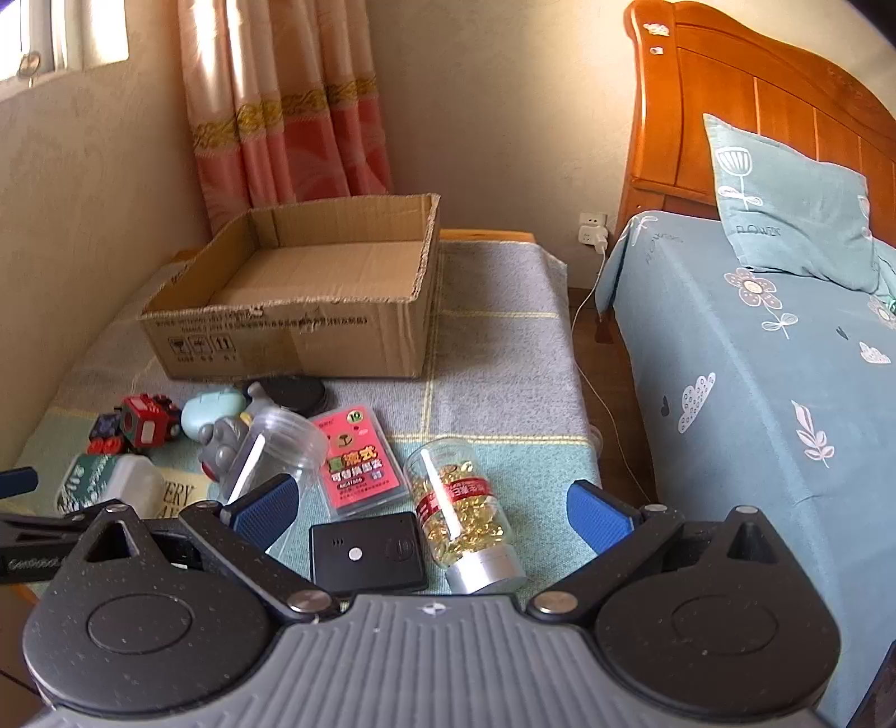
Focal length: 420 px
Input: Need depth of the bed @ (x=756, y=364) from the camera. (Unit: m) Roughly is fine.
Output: Somewhere near 0.50 m.
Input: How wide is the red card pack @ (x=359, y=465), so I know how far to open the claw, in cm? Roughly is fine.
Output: The red card pack @ (x=359, y=465): about 5 cm.
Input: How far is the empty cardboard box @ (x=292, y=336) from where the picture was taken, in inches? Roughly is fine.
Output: Roughly 12 in.
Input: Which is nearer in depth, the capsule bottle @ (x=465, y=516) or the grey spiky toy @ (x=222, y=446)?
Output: The capsule bottle is closer.
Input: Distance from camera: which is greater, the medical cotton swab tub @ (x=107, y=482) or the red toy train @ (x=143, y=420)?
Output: I'd go with the red toy train.
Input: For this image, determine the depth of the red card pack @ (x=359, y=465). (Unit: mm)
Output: The camera is 270 mm from the red card pack @ (x=359, y=465).
